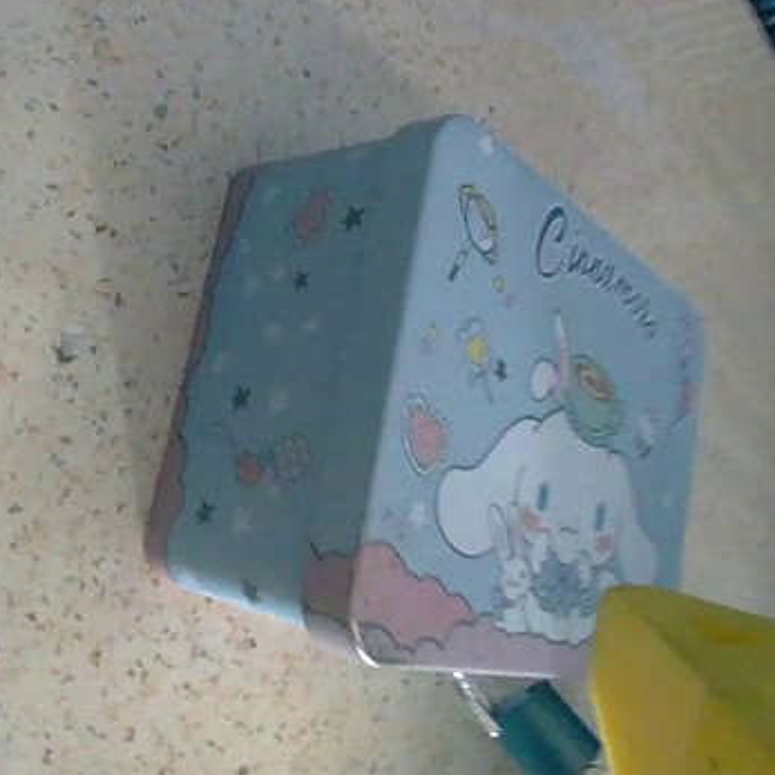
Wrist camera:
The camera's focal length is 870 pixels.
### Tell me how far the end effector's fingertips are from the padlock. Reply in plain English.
Something like 19.2 cm.

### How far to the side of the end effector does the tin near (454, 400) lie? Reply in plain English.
Approximately 3.9 cm right.

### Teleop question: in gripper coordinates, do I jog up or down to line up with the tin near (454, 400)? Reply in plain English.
Shift down.

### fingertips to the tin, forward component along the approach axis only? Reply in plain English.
Close to 10.5 cm.

